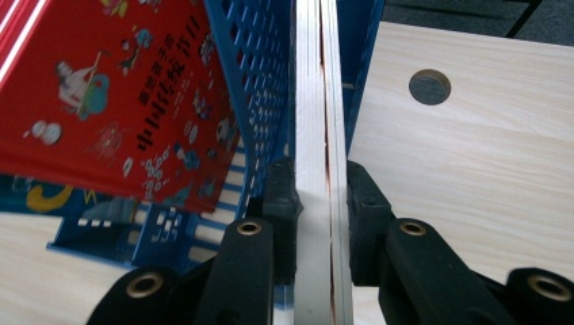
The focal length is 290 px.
How far is the blue lattice divider located at (x=261, y=61) located from the spot at (x=34, y=60)? Report lengths in m. 0.152
Along the viewing direction, how far away is the blue lattice divider located at (x=261, y=61)? Report lengths in m. 0.243
Of the red book located at (x=123, y=95) and the spot at (x=180, y=68), which has the smaller depth? red book located at (x=123, y=95)
From the camera, how far is the spot at (x=136, y=133)? Report lengths in m. 0.196
Looking at this photo, what's the depth of the spot at (x=286, y=144)? Report lengths in m. 0.355
